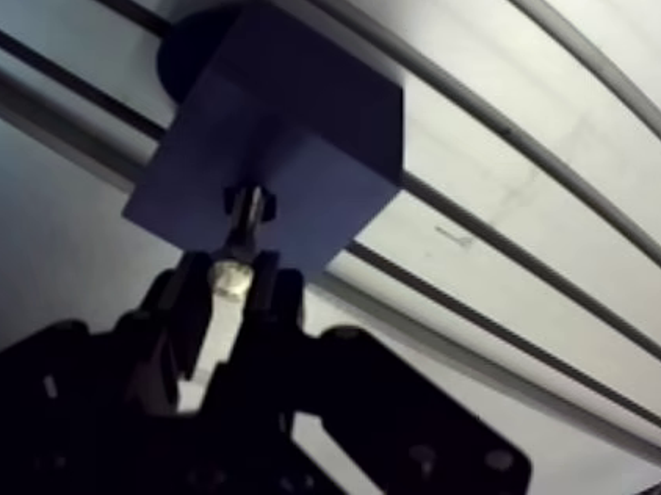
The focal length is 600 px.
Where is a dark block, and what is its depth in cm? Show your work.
Location: (288, 124)
Edges: (178, 114), (402, 162)
Size in the image = sqrt((402 - 178)**2 + (162 - 114)**2) = 229 px
Physical size ~ 7.6 cm
Depth = focal length * physical size / size in the image = 600 * 7.6 / 229 = 19.9 cm
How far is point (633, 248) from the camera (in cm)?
29.0
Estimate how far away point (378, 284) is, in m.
0.325
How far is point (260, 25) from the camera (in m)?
0.209
